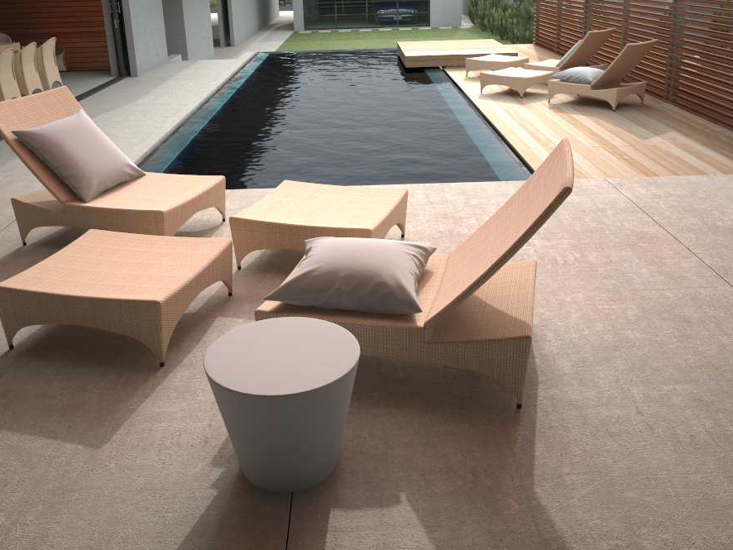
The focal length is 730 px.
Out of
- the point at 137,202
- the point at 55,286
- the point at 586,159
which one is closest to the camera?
the point at 55,286

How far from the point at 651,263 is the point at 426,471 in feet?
6.73

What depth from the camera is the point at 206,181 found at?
4401 mm

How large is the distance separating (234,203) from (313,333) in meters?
2.74

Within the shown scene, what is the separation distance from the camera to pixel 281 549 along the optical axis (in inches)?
81.7

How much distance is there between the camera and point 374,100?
1008cm

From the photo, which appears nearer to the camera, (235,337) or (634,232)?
(235,337)

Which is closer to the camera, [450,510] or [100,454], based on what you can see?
[450,510]

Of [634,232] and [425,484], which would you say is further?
[634,232]

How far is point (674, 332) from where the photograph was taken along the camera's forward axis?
3.13 metres

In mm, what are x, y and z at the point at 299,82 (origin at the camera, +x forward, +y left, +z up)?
(11804, 1112, 3173)

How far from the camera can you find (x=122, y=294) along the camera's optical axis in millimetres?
2935

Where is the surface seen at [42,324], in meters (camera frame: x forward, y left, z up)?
(3.04, 1.34, -0.20)

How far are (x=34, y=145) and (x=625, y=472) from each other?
344 centimetres

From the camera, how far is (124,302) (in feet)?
9.46

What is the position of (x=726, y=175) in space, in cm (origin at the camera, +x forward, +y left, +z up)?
(521, -258, 71)

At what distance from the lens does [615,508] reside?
2190mm

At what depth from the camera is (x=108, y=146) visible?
4.38m

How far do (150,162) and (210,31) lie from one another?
13561mm

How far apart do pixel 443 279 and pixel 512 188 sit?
7.50 feet

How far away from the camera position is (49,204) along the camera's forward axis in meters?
4.18

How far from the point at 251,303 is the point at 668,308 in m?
1.91

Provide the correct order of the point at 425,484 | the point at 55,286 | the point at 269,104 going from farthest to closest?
the point at 269,104
the point at 55,286
the point at 425,484
